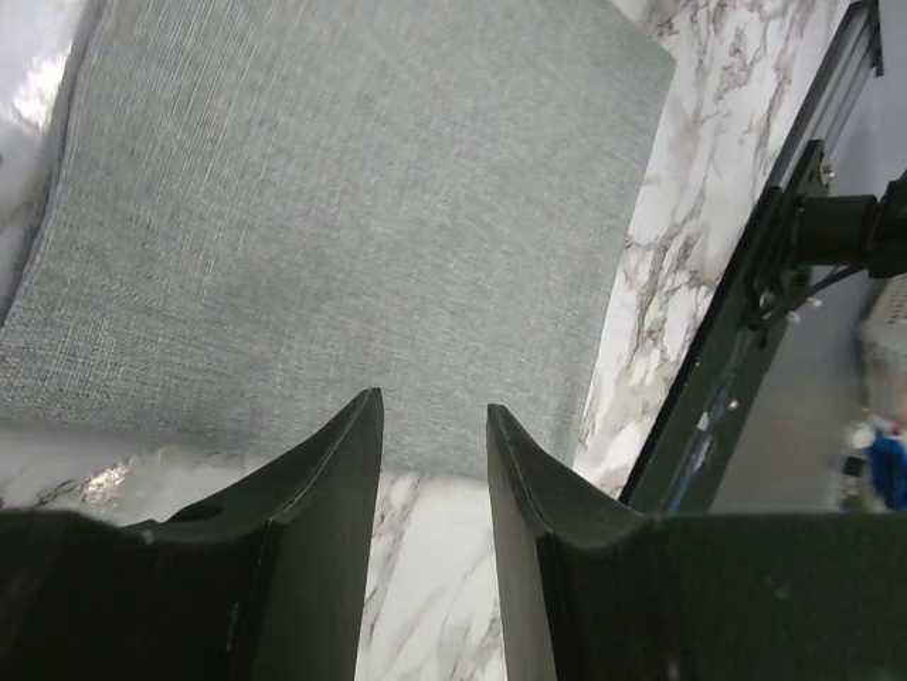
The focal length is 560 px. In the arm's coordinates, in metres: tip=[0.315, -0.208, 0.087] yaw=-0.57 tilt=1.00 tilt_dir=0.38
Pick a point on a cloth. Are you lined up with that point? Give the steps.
Cloth: pixel (316, 202)
Going straight down, the gripper lands at: (305, 381)
Error right in the image: about 0.005 m
Error up in the image: about 0.064 m
Image right, in the arm's axes = (cos(yaw), sin(yaw)) = (cos(-0.57), sin(-0.57)) = (0.842, -0.540)
Image up, in the arm's axes = (-sin(yaw), cos(yaw)) = (0.540, 0.842)
Move = error right * image right + error up * image up = 0.005 * (0.842, -0.540) + 0.064 * (0.540, 0.842) = (0.039, 0.051) m
Goal = tip + move = (0.315, -0.208) + (0.039, 0.051) = (0.354, -0.157) m
Distance to move = sqrt(0.039^2 + 0.051^2) = 0.064 m
Lined up (within 0.02 m)? 0.064 >= 0.02, so no
